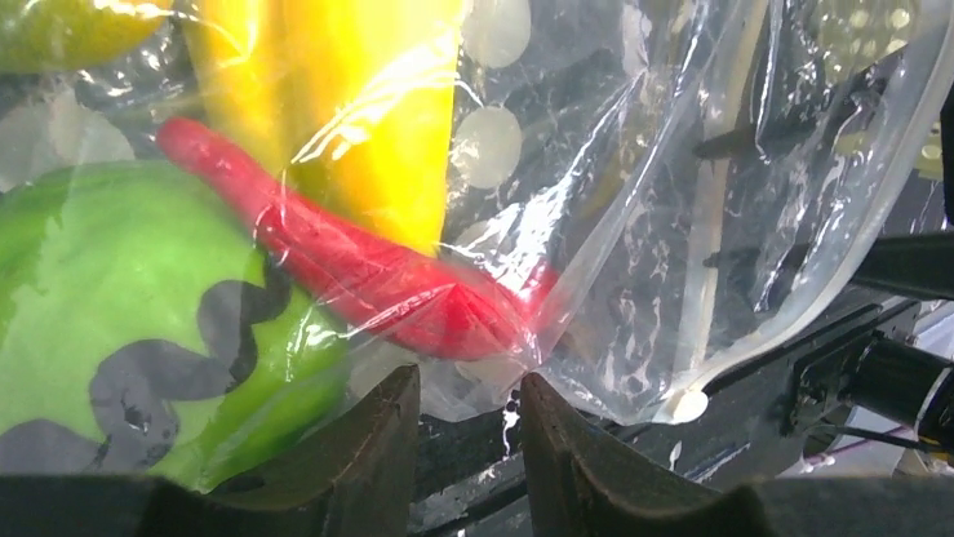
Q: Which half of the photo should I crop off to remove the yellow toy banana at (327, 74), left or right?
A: Left
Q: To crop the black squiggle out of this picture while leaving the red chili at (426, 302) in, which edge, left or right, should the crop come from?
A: Left
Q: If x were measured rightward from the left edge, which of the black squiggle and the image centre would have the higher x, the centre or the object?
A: The centre
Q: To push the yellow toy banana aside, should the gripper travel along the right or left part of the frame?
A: Left
